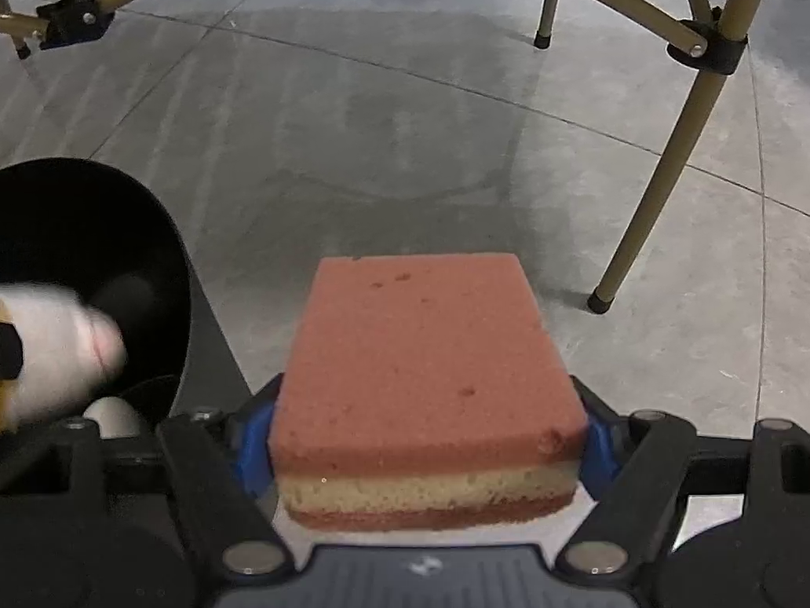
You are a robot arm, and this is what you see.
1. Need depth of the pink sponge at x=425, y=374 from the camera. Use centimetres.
12.5 centimetres
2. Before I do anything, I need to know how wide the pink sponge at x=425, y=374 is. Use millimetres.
62 millimetres
